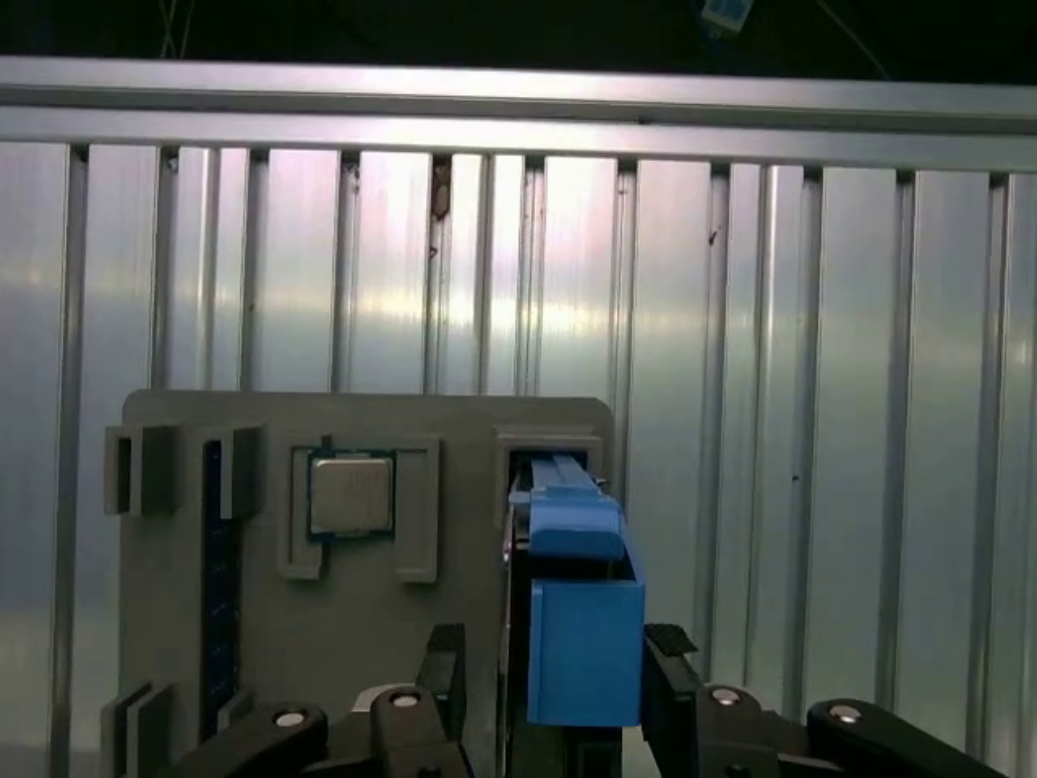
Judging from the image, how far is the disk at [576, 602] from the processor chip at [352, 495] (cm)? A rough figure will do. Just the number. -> 16
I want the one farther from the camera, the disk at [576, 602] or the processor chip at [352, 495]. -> processor chip
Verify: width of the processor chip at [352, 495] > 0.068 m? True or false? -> false
